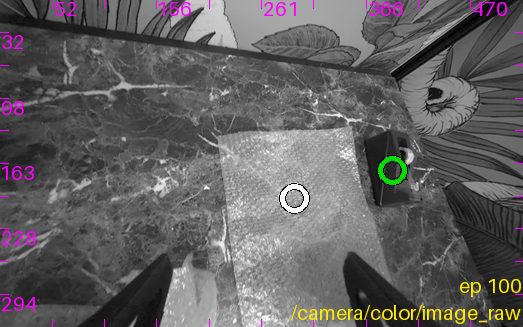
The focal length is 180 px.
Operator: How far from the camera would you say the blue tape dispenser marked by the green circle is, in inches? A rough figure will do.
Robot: 15
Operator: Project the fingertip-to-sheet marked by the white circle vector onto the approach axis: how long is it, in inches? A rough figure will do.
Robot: 8
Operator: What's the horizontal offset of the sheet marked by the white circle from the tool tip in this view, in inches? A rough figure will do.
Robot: 3 to the right
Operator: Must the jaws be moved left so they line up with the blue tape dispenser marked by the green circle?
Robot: no
